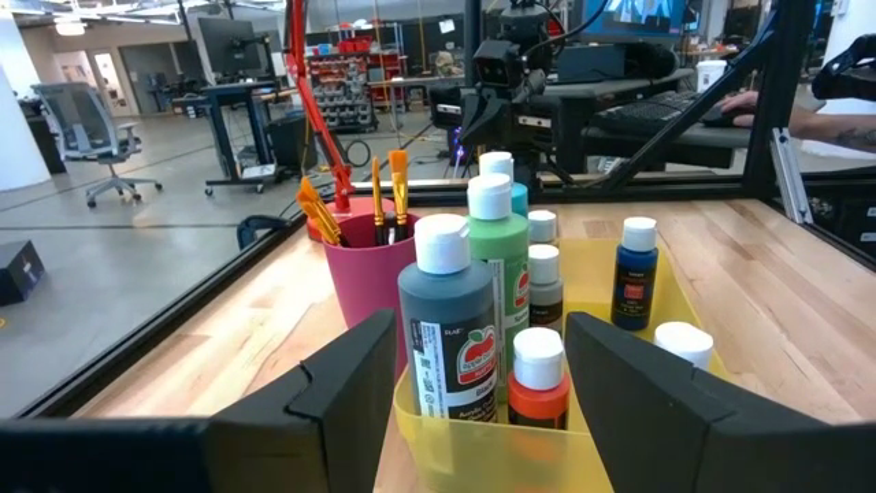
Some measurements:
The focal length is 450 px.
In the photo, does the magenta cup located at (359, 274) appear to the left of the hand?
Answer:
yes
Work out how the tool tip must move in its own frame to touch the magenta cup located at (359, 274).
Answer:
7.1 cm left, 7.1 cm down, 20.2 cm forward
